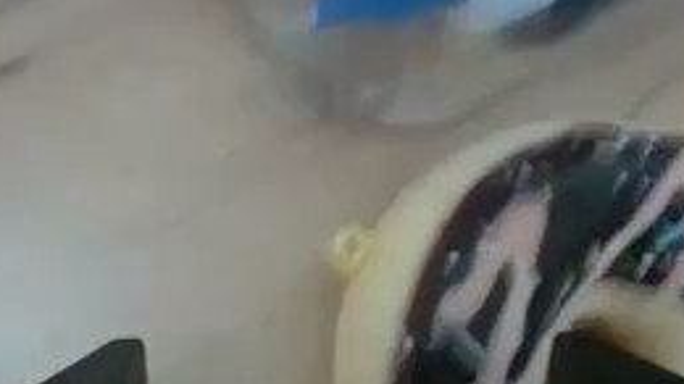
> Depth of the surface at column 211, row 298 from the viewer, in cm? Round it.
The depth is 14 centimetres.
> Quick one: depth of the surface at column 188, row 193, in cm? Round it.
Roughly 14 centimetres from the viewpoint.
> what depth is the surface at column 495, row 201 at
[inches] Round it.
The surface at column 495, row 201 sits about 5 inches away.
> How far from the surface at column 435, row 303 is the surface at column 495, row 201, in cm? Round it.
Roughly 2 centimetres in a straight line.
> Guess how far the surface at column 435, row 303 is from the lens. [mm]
The surface at column 435, row 303 sits about 118 millimetres away.
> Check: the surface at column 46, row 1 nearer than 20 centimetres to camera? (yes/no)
Yes
